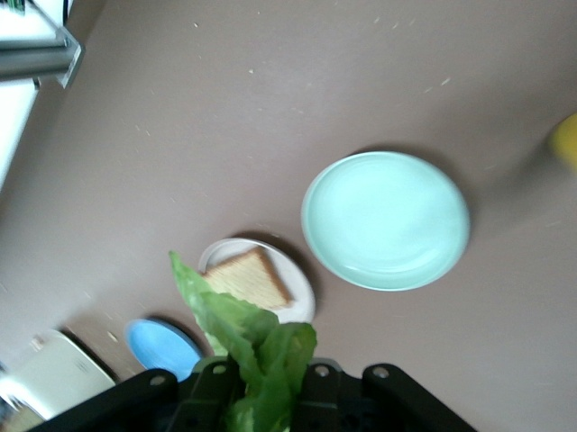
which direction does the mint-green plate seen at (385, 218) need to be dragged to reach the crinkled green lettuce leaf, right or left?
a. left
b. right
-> a
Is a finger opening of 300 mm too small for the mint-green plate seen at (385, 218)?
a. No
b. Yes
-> a
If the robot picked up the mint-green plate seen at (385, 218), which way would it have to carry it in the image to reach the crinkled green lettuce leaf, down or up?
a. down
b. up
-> a
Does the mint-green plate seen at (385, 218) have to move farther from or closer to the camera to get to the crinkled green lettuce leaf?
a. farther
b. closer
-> b
